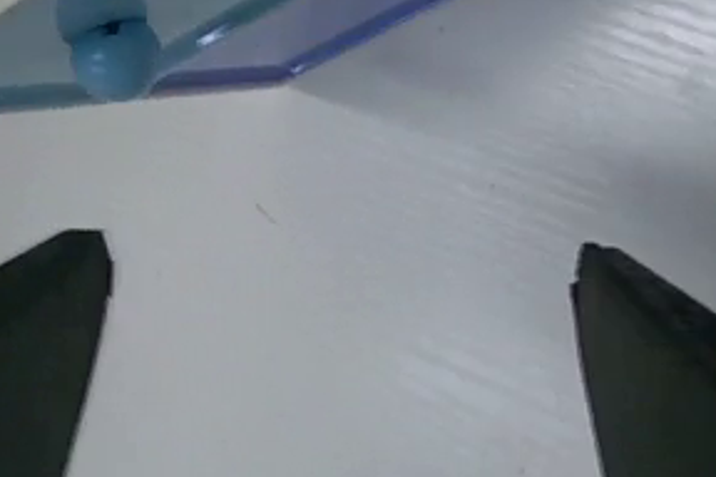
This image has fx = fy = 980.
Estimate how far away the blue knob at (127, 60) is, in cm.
21.0
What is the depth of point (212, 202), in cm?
35.9
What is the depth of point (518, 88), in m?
0.295
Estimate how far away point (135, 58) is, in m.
0.210
